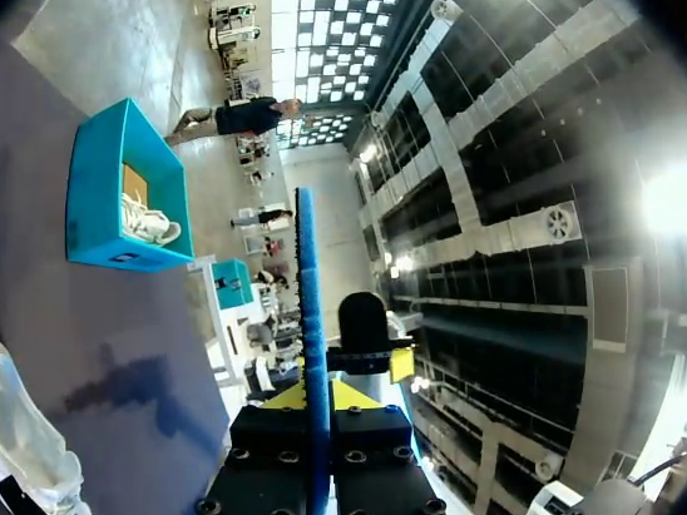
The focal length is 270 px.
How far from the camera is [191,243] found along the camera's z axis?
0.640 metres

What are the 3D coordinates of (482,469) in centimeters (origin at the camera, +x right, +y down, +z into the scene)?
(422.1, 592.3, 501.3)

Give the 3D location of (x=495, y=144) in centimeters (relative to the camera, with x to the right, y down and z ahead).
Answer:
(350.1, -262.3, 494.5)

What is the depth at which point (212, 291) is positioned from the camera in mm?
1366

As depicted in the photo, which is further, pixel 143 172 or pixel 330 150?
pixel 330 150

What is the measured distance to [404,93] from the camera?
22.757 ft

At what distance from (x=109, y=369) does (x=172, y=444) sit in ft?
0.876

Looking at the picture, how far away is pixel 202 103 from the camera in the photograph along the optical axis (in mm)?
4308

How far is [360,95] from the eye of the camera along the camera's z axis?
27.917ft

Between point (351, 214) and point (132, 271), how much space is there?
8.168m

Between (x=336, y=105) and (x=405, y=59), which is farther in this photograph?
(x=336, y=105)

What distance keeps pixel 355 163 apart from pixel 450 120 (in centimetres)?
375.6

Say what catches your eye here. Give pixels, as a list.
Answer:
- shoe (10,435)
- insole (310,298)

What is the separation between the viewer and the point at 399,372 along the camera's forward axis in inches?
9.13

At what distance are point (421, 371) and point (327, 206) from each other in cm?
611.2

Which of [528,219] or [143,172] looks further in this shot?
[528,219]

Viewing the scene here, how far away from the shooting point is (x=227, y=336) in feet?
4.586

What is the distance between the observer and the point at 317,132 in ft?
27.209
